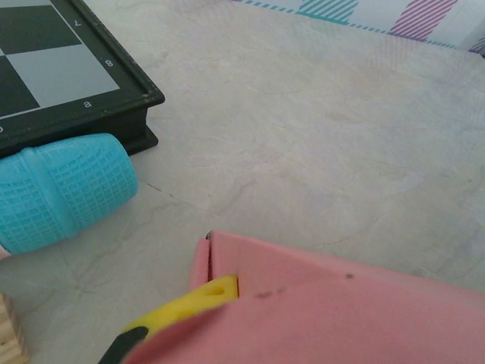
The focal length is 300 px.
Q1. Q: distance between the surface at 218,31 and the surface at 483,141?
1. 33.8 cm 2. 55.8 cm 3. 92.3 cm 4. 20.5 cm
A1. 1

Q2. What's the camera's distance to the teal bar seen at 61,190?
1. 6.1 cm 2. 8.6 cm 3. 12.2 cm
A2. 3

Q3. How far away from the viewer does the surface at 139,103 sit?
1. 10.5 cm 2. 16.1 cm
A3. 2

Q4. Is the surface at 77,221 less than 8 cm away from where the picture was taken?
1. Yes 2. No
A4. 2

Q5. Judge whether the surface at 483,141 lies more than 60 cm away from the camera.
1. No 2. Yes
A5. 1

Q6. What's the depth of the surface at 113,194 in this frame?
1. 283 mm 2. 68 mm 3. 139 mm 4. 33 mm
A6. 3

